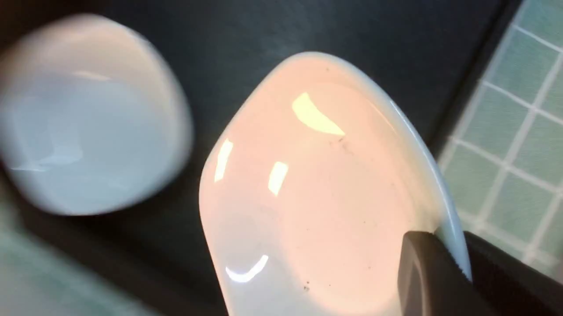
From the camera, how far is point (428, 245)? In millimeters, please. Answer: 106 mm.
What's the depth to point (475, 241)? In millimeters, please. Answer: 110 mm.
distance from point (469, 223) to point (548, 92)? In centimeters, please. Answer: 11.3 cm.
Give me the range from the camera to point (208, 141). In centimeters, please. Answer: 31.1 cm.
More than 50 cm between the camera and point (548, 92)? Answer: No.
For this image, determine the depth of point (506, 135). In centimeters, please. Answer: 29.4 cm.
